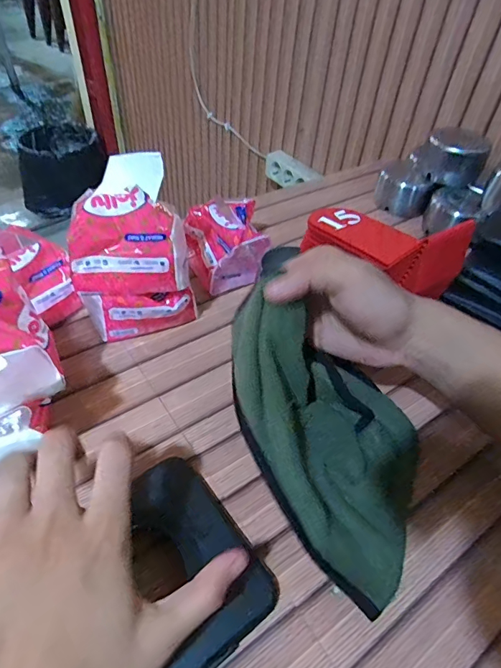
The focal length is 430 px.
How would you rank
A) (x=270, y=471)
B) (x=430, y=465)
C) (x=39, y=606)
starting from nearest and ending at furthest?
(x=39, y=606) → (x=270, y=471) → (x=430, y=465)

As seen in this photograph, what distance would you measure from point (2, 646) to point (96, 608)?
0.039 m

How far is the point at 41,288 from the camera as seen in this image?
412 millimetres

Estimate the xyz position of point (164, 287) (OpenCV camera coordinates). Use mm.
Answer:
(-79, -43, 393)

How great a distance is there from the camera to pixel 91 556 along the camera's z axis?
0.208 m

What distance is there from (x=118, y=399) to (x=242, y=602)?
0.634 feet

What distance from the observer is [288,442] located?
296 millimetres

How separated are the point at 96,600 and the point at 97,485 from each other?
0.052 metres

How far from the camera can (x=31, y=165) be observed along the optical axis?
1.604 metres

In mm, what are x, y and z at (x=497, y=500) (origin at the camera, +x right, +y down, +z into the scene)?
(186, 125, 320)

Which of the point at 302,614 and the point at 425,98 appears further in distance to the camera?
the point at 425,98

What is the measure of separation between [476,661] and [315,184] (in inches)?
33.69

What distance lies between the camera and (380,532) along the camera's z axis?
0.300 metres

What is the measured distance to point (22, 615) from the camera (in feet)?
0.616

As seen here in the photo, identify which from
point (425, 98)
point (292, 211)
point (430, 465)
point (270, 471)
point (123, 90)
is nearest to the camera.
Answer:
point (270, 471)

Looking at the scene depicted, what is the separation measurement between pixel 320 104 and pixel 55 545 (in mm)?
892

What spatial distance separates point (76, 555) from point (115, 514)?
0.025m

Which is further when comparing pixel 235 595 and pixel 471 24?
pixel 471 24

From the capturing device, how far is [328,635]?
26.7 cm

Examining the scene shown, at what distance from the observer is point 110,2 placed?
1.381 metres

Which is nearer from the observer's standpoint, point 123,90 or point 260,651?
point 260,651

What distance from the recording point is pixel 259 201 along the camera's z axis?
41.75 inches

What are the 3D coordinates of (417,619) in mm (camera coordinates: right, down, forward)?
(109, 187, 278)
